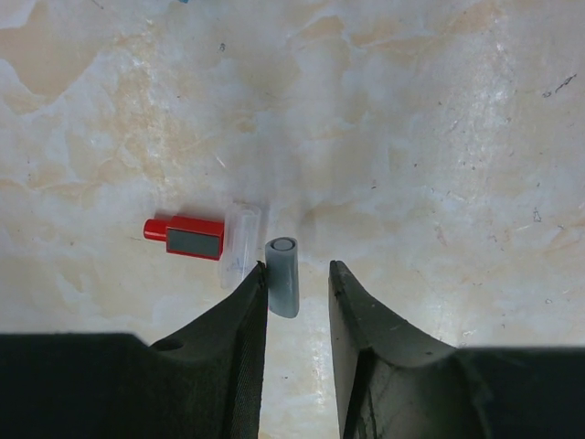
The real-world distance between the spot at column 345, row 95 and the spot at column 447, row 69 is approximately 3.6 cm.
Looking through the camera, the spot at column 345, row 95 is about 14.4 cm away.
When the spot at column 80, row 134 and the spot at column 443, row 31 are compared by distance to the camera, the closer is the spot at column 443, row 31.
